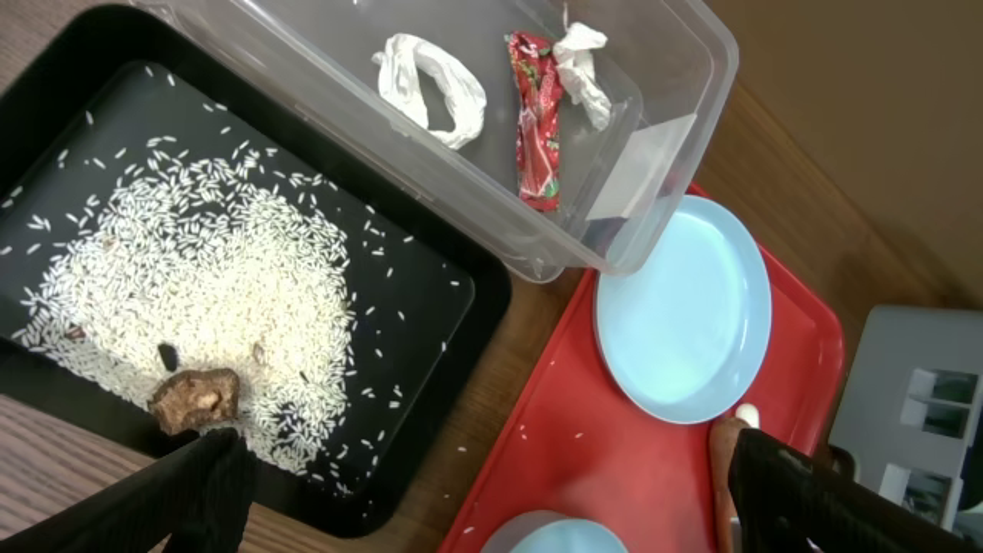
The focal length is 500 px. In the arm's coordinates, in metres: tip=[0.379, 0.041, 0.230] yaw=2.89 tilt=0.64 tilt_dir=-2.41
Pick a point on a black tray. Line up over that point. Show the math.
Black tray: at (86, 76)
Spot straight below the gripper: (344, 352)
Gap right in the image ≈ -0.137 m
Gap up in the image ≈ 0.148 m
Image right, in the arm's axes = (cos(yaw), sin(yaw)) = (cos(2.89), sin(2.89)) = (-0.969, 0.249)
Image up, in the arm's axes = (-sin(yaw), cos(yaw)) = (-0.249, -0.969)
Move = gap right × image right + gap up × image up = -0.137 × (-0.969, 0.249) + 0.148 × (-0.249, -0.969) = (0.096, -0.178) m
New position = tip + move = (0.379, 0.041) + (0.096, -0.178) = (0.475, -0.137) m
Distance to move = √(0.096² + (-0.178)²) = 0.202 m
Lined up already (within 0.02 m)? 0.202 ≥ 0.02, so no
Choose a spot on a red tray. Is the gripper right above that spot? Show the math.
Red tray: at (622, 476)
Spot straight below the gripper: (344, 352)
Gap right in the image ≈ 0.216 m
Gap up in the image ≈ -0.102 m
Image right, in the arm's axes = (cos(yaw), sin(yaw)) = (cos(2.89), sin(2.89)) = (-0.969, 0.249)
Image up, in the arm's axes = (-sin(yaw), cos(yaw)) = (-0.249, -0.969)
Move = gap right × image right + gap up × image up = 0.216 × (-0.969, 0.249) + (-0.102) × (-0.249, -0.969) = (-0.184, 0.153) m
New position = tip + move = (0.379, 0.041) + (-0.184, 0.153) = (0.195, 0.194) m
Distance to move = √((-0.184)² + 0.153²) = 0.239 m
Lined up (within 0.02 m)? 0.239 ≥ 0.02, so no
